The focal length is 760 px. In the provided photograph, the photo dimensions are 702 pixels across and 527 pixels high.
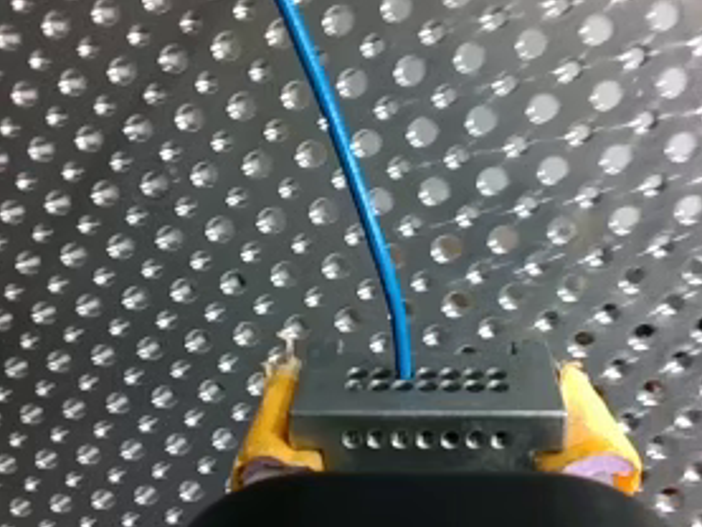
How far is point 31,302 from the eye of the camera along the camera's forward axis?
1.006 ft

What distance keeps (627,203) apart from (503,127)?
47 mm

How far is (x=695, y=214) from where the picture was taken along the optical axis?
23.6cm

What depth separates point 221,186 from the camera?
0.276 metres

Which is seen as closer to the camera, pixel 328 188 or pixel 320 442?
pixel 320 442

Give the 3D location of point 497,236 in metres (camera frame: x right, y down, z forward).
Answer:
(0.049, -0.009, 0.254)

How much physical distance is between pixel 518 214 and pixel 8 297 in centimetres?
19.9

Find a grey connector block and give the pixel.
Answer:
(424, 396)

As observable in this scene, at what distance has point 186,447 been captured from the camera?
0.306m

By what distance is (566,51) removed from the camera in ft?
0.775

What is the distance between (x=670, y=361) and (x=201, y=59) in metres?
0.189

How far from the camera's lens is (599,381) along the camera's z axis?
0.255 m

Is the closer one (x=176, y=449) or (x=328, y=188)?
(x=328, y=188)

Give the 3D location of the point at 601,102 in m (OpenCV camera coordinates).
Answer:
(0.079, -0.051, 0.236)

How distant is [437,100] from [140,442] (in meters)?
0.176

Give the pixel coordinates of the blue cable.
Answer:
[348, 171]

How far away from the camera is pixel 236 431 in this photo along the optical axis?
0.295 metres

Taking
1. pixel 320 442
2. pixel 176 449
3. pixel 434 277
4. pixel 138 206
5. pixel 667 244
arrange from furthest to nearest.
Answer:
pixel 176 449 → pixel 138 206 → pixel 434 277 → pixel 667 244 → pixel 320 442

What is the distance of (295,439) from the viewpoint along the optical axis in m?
0.115
